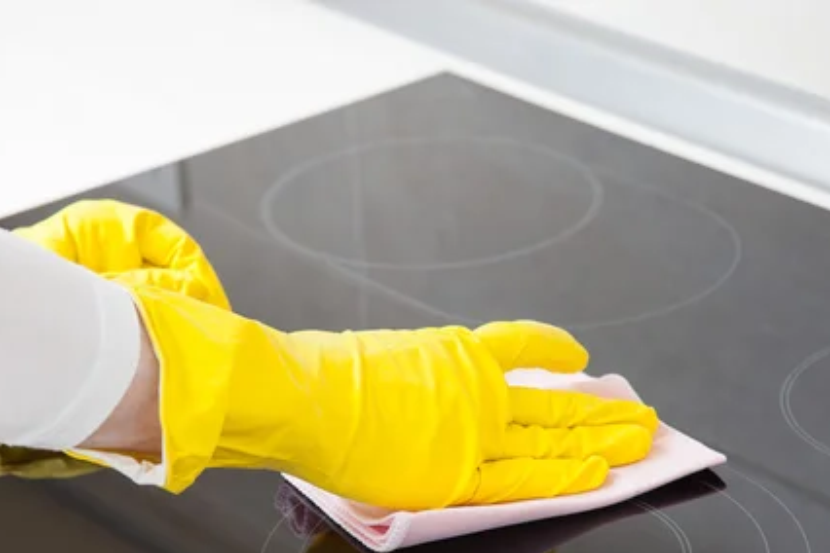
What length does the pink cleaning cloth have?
~0.19 meters

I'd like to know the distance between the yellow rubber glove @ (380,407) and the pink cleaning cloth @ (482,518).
~0.07 meters

